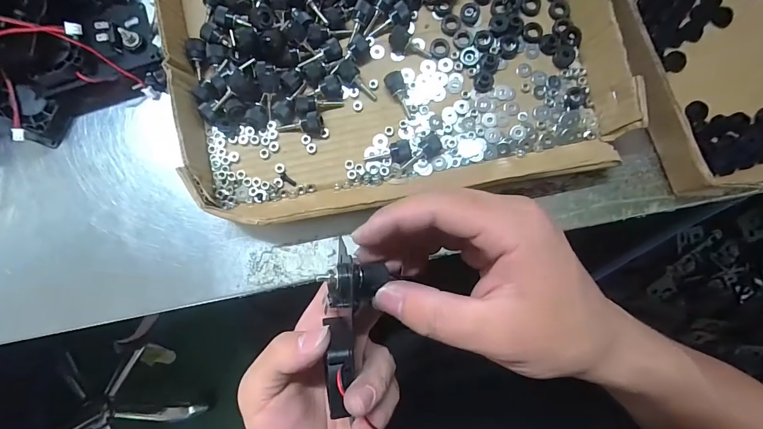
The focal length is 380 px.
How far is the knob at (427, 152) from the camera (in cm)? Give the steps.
Edge pixels: (437, 135), (403, 169)
Actual size ~ 3.7 cm
Apparent size = sqrt((437 - 403)**2 + (169 - 135)**2) = 48 px
Distance from the camera = focal length * actual size / apparent size = 380 * 3.7 / 48 = 29.3 cm
